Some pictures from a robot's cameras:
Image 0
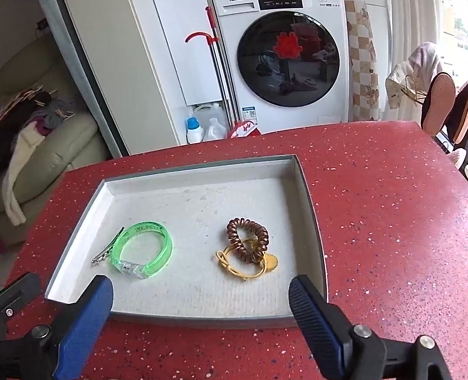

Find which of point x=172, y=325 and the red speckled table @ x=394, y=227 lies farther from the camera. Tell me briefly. Probably the red speckled table @ x=394, y=227.
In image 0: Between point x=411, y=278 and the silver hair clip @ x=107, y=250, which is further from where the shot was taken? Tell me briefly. The silver hair clip @ x=107, y=250, by depth.
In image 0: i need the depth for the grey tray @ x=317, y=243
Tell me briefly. 23 centimeters, roughly.
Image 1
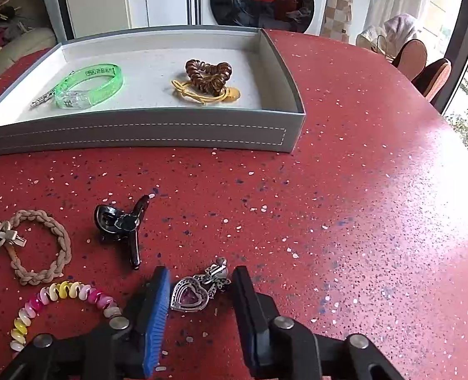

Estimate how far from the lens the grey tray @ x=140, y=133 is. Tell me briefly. 17 centimeters.
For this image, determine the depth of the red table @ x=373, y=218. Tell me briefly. Looks like 16 centimeters.
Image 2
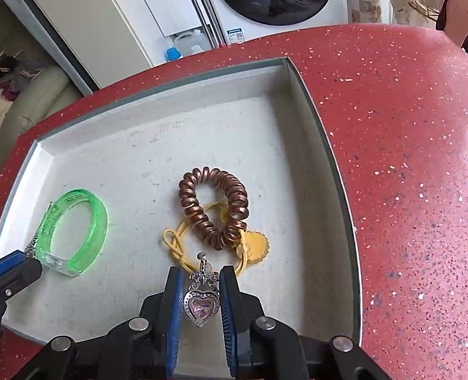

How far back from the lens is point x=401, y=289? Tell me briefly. Somewhere near 11 centimeters.
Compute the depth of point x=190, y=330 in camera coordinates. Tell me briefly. Looks like 13 centimeters.
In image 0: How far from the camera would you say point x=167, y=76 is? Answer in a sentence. Point x=167, y=76 sits about 104 centimeters away.
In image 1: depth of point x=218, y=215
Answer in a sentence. I'd estimate 15 centimeters.
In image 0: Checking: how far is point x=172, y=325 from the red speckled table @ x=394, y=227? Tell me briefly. About 27 centimeters.
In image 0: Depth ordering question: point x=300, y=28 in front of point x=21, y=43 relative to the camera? yes
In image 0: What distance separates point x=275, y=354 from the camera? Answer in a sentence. It's 19 centimeters away.
